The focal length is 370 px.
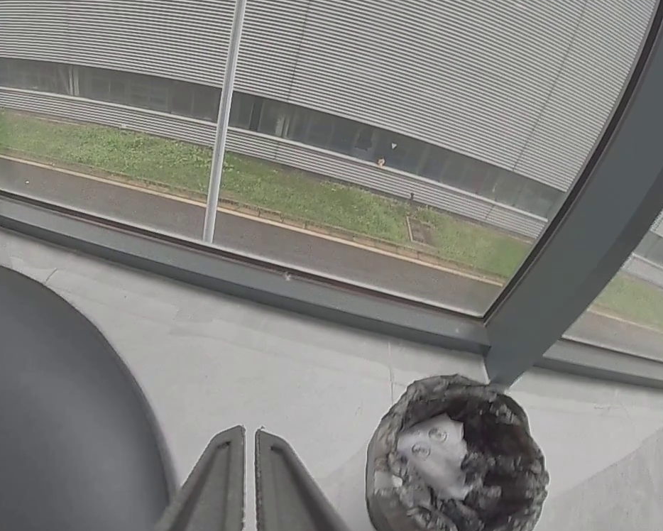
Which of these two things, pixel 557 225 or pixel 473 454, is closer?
pixel 473 454

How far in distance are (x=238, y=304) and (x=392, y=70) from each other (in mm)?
557

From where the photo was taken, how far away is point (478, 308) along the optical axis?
915mm

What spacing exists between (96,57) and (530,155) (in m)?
0.833

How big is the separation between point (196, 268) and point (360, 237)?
0.358 meters

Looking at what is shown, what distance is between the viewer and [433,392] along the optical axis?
0.485 metres

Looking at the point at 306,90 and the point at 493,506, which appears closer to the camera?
the point at 493,506

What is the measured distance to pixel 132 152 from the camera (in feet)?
2.097

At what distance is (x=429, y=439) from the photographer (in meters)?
0.477

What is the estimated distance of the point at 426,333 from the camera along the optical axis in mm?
857

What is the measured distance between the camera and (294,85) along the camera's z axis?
581mm

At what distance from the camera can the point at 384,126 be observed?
2.078 ft

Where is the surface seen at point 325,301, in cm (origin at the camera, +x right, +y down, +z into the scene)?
(-1.2, 7.9, 81.9)

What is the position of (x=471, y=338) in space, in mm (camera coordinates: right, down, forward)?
(339, 174, 881)

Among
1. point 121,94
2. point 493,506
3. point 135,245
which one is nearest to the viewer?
point 493,506

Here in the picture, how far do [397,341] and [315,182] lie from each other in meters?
0.420

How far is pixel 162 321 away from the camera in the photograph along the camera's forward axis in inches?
27.05

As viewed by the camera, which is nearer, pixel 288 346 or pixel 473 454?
pixel 473 454

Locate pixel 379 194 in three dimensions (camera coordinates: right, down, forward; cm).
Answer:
(9.6, -13.8, 72.2)

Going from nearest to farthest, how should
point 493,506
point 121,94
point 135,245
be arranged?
point 493,506 < point 121,94 < point 135,245

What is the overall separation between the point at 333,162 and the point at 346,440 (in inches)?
20.15

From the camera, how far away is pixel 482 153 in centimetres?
66.8

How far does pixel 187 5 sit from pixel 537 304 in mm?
876
